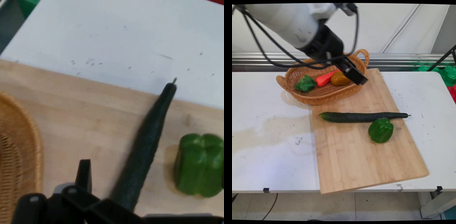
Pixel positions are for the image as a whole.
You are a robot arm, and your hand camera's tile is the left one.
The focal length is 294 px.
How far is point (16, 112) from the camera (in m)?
0.442
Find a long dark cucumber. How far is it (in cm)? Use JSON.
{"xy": [147, 141], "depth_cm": 44.3}
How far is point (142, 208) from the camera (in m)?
0.433
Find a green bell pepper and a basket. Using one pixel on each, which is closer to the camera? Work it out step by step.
Green bell pepper: pixel (199, 164), depth ≈ 38.5 cm
Basket: pixel (8, 126), depth ≈ 47.8 cm
Compare the depths: 38.5 < 47.8
Answer: green bell pepper
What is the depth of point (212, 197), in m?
0.408
